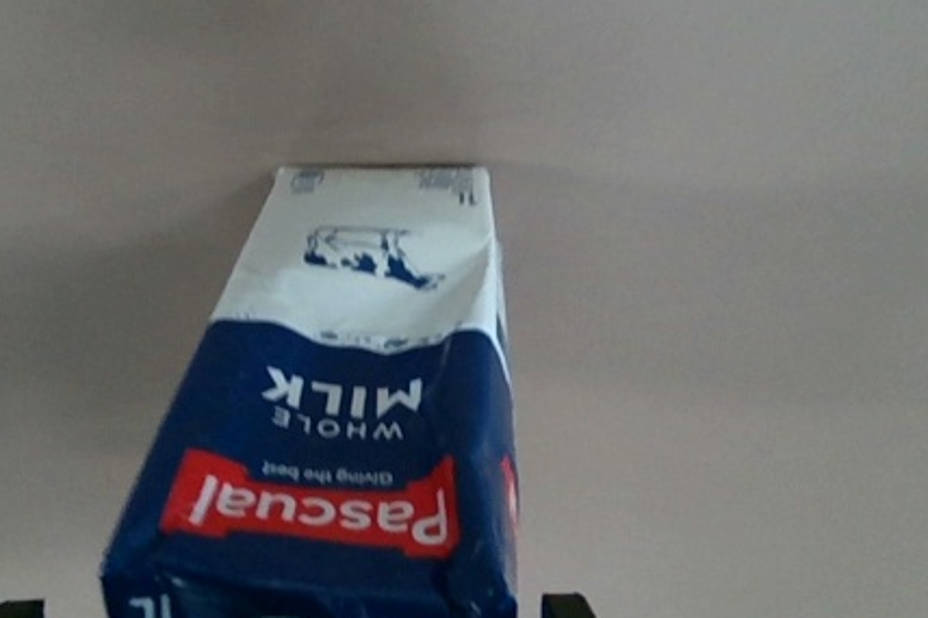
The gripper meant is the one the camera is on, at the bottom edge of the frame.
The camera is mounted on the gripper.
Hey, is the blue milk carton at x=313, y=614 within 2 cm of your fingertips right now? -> nope
